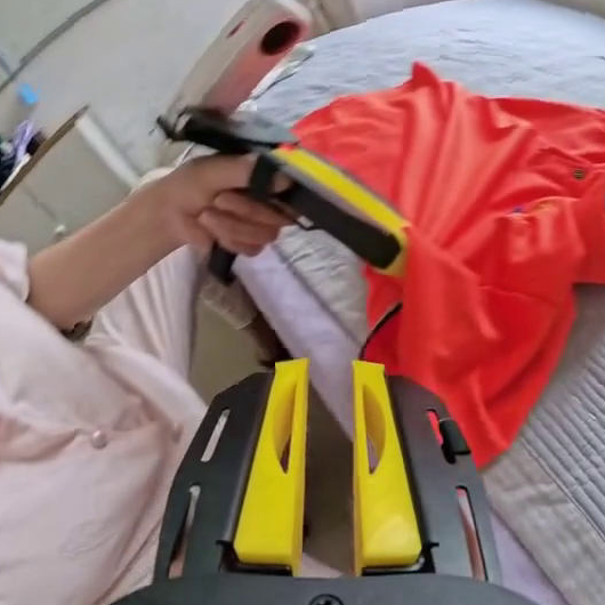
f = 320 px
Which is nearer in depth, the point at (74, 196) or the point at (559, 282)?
Of the point at (559, 282) and the point at (74, 196), the one nearer the lens is the point at (559, 282).
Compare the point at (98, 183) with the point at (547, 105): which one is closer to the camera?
Between the point at (98, 183) and the point at (547, 105), the lens is nearest to the point at (547, 105).
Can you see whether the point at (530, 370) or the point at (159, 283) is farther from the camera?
Of the point at (530, 370) and the point at (159, 283), the one sitting further away is the point at (159, 283).
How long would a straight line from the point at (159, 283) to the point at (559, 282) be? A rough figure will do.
The direct distance between the point at (159, 283) and the point at (559, 282) works out to 55 centimeters.
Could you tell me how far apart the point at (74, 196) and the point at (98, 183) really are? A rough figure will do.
distance from the point at (74, 196) to the point at (98, 183) is roughly 13 centimeters
